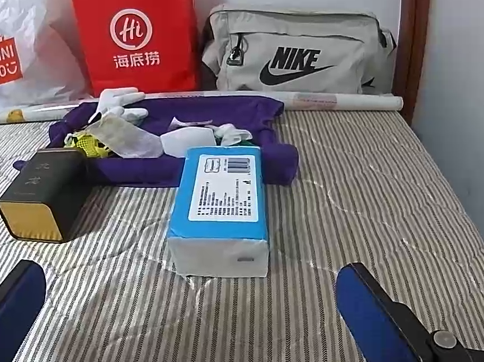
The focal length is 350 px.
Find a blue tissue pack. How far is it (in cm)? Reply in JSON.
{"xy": [216, 234], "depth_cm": 29.4}
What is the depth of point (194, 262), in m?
0.314
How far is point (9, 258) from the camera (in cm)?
36.6
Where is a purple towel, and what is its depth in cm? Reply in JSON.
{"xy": [151, 174], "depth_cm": 45.1}
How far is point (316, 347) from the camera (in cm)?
25.0
